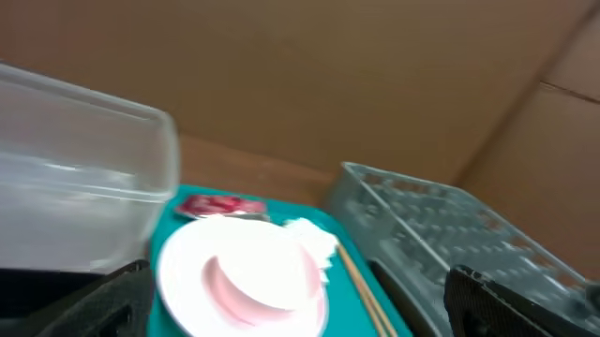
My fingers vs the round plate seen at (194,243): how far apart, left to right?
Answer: With respect to the gripper tips, the lateral displacement of the round plate seen at (194,243) is 11.7 cm left.
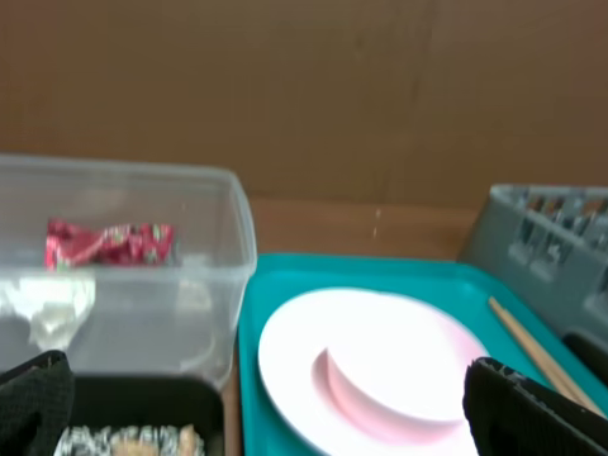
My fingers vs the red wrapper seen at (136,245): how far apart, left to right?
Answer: With respect to the gripper tips, the lateral displacement of the red wrapper seen at (136,245) is 12.4 cm left.
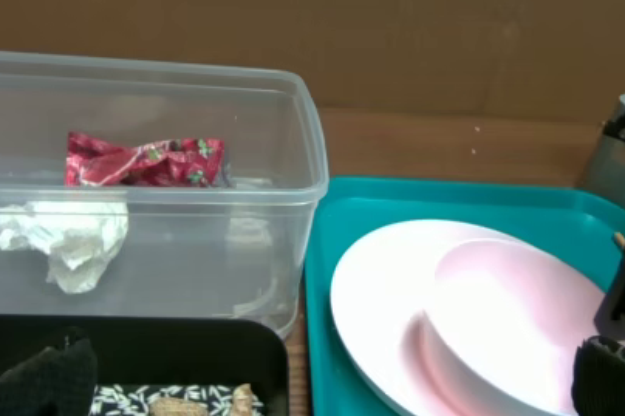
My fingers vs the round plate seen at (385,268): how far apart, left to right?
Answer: With respect to the gripper tips, the lateral displacement of the round plate seen at (385,268) is 3.5 cm right.
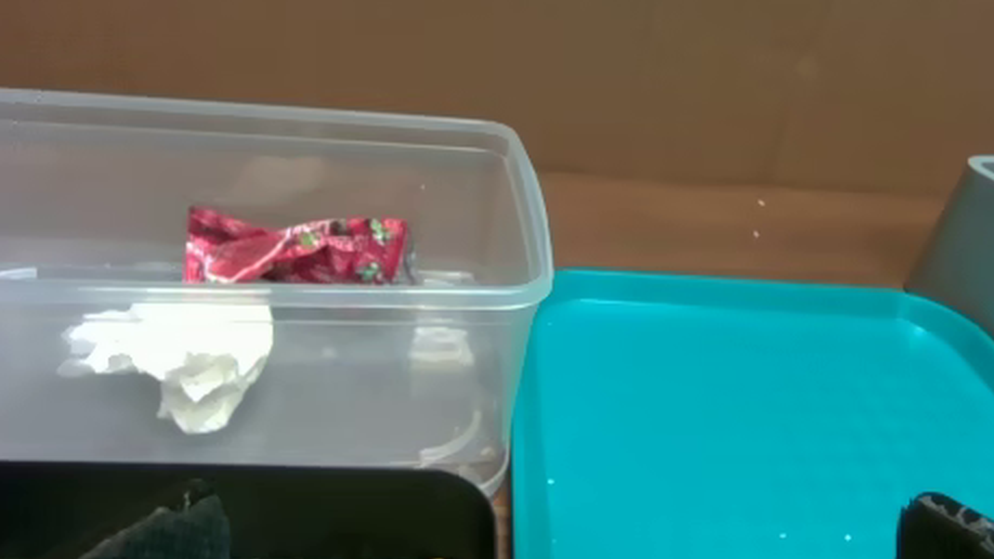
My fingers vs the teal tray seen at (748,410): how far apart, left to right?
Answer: With respect to the gripper tips, the lateral displacement of the teal tray seen at (748,410) is 9.8 cm right.
